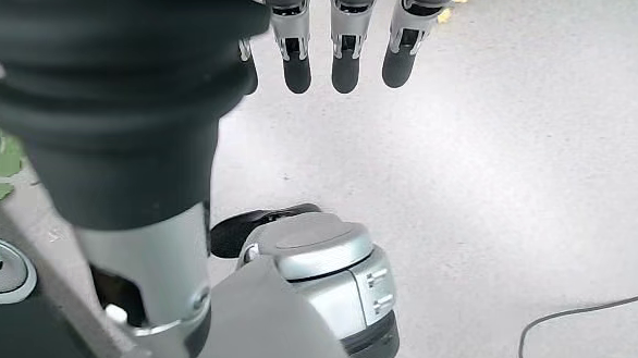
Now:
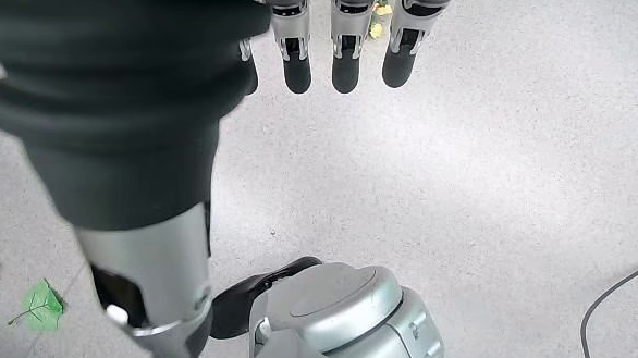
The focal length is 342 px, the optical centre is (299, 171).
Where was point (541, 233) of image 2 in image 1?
[526, 251]
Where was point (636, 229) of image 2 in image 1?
[612, 274]
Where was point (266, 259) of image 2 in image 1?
[274, 198]
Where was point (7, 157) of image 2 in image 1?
hidden
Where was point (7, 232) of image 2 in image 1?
hidden
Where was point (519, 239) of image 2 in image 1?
[504, 251]
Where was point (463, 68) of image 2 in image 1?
[514, 78]
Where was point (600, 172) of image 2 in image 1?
[601, 215]
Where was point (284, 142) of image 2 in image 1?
[322, 97]
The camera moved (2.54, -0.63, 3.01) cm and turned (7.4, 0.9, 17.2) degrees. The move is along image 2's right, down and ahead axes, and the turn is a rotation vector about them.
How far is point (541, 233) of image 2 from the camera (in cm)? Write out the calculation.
Same point in image 1: (526, 251)
Lens distortion: small
With the camera's turn undone = (526, 251) rotated by (-7.4, -0.9, -17.2) degrees = (544, 225)
Parallax in y = 225 - 233 = -8 px, too small to triangulate
Estimated depth ≈ 49.8 cm
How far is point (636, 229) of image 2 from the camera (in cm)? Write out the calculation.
Same point in image 1: (612, 274)
Lens distortion: small
With the camera's turn undone = (612, 274) rotated by (-7.4, -0.9, -17.2) degrees = (635, 221)
Parallax in y = 221 - 229 = -8 px, too small to triangulate
Estimated depth ≈ 48.8 cm
